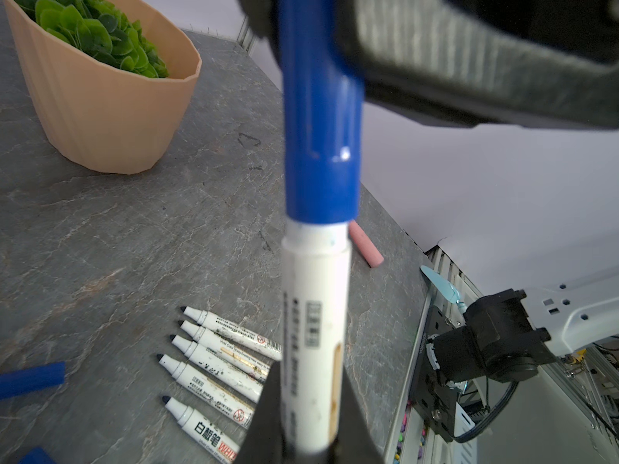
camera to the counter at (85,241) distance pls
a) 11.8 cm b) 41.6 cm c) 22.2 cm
c

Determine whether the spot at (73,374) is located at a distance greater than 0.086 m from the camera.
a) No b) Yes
b

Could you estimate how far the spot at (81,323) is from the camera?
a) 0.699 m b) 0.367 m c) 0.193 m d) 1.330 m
c

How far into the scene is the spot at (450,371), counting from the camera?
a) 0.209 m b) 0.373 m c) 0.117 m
b

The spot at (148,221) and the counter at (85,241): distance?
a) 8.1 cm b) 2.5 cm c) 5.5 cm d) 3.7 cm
c

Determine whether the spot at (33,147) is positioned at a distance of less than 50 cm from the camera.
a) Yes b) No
a

